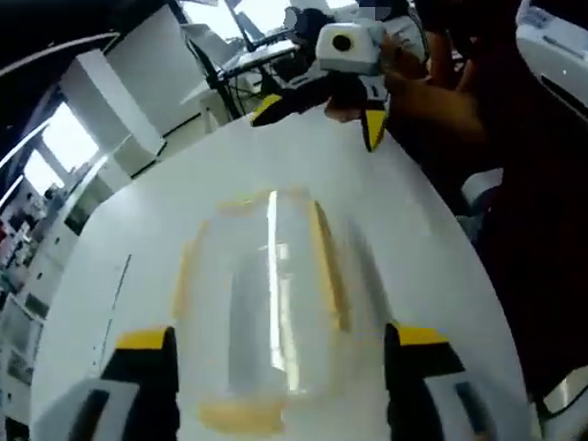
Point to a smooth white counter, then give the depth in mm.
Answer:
[134,287], 380 mm

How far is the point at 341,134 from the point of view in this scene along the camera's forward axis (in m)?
0.426

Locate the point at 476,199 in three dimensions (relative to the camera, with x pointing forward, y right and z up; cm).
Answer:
(43.3, 41.6, 4.4)

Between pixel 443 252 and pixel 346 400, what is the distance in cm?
17.0

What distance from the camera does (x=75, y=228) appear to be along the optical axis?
2.295m

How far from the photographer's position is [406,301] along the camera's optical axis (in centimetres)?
20.4

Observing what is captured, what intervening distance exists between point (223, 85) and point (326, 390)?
984mm

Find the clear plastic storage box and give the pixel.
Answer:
[262,293]

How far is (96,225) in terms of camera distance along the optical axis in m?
0.756

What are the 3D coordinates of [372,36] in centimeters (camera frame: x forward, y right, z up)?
(22.5, 10.1, 22.5)

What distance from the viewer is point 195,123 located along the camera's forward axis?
4204 millimetres

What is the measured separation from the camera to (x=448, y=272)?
201 millimetres

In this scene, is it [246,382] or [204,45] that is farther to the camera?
[204,45]

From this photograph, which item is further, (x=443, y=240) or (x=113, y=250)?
(x=113, y=250)

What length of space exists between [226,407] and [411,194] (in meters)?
0.326

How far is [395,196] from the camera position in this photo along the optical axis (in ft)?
0.946

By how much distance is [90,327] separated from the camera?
354 millimetres

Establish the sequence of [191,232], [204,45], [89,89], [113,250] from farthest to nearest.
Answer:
[89,89] → [204,45] → [113,250] → [191,232]

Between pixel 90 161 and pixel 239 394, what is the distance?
19.196 ft
